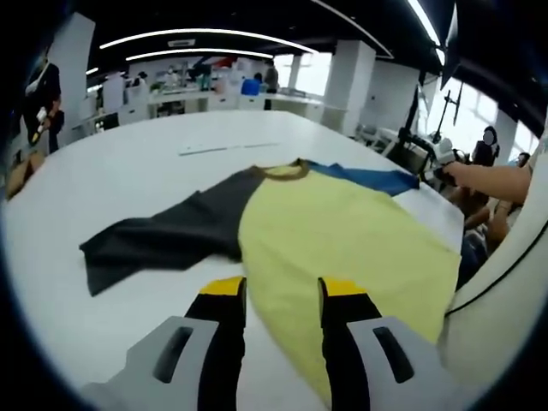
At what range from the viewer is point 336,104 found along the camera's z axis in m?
3.674

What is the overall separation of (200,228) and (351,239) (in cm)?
20.9

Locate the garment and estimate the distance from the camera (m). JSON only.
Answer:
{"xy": [342, 248], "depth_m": 0.233}

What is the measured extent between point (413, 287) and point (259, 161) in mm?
390

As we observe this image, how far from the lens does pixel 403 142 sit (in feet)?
2.370

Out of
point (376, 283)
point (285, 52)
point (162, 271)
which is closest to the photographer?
point (162, 271)

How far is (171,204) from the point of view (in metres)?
0.249

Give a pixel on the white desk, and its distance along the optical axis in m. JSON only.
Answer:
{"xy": [128, 163], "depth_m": 0.334}

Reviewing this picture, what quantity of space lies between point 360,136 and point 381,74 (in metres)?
2.235

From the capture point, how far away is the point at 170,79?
3.902m

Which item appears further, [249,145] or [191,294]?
[249,145]

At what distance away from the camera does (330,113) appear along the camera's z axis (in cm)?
361.0

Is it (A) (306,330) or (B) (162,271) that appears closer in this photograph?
(A) (306,330)

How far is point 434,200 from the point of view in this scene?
1.397 ft

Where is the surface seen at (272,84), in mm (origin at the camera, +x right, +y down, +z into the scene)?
(-213, -2671, 3522)

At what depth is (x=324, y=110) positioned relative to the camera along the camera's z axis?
11.639ft

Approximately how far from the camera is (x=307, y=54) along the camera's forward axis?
4.184m

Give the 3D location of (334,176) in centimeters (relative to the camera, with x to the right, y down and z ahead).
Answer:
(12.0, -5.7, 40.3)

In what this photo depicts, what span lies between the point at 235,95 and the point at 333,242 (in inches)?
93.03
